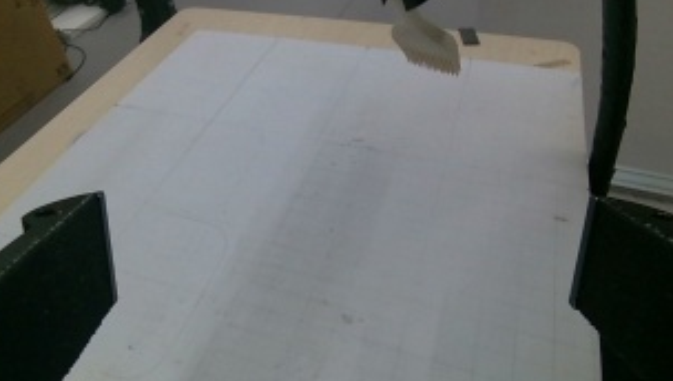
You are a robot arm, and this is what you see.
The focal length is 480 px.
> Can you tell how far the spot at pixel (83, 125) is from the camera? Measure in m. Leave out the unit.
0.541
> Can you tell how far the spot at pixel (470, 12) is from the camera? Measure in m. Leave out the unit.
1.999
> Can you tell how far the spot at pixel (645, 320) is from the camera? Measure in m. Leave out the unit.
0.080
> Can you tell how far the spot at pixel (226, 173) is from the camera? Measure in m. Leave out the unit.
0.457
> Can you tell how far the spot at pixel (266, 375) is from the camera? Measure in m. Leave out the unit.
0.317
